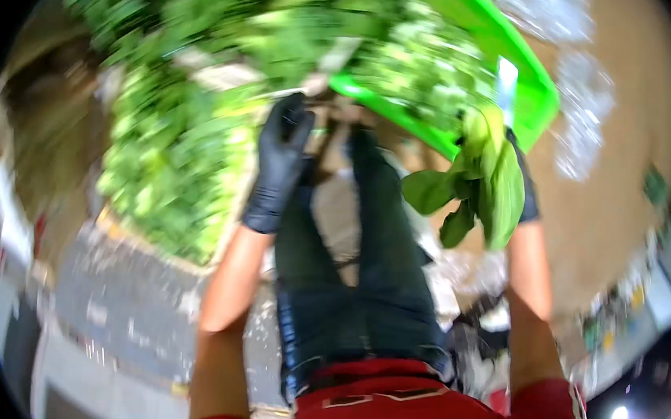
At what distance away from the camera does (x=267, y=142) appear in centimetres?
27.7

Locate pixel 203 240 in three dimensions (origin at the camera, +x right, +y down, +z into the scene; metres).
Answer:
(-0.419, 0.094, 0.700)

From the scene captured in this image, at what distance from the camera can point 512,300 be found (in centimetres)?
28.8

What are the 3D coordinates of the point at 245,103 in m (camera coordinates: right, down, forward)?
(-0.175, -0.204, 0.424)

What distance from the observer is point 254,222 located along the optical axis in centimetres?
28.2

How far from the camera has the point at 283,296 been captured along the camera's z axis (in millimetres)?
508

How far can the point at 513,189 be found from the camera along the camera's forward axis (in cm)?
21.6

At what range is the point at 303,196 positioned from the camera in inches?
28.06

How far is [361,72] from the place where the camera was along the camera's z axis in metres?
0.724

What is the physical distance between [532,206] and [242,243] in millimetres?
402

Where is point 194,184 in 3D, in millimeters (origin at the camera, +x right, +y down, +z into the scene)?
(-349, -64, 539)

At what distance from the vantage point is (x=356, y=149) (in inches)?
34.42

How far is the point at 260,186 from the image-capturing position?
283mm
